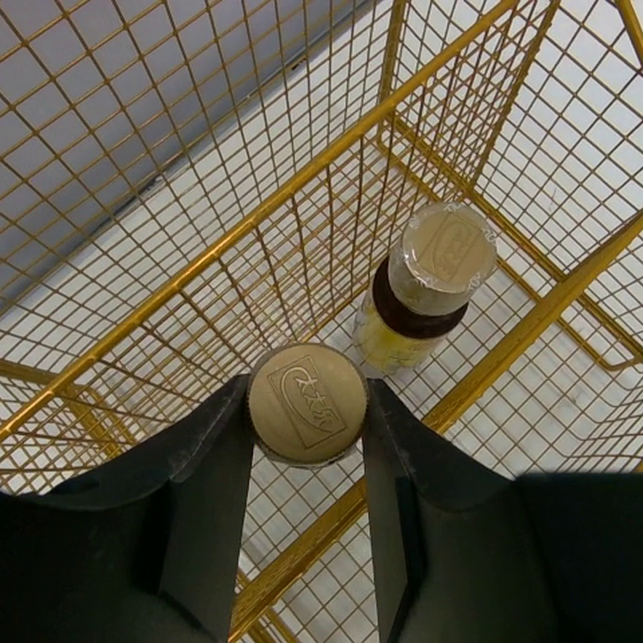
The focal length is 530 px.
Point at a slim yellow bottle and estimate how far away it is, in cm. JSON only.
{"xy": [307, 402], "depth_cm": 12.4}
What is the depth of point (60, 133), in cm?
30.9
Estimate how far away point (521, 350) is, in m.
0.17
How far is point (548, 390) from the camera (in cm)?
32.9
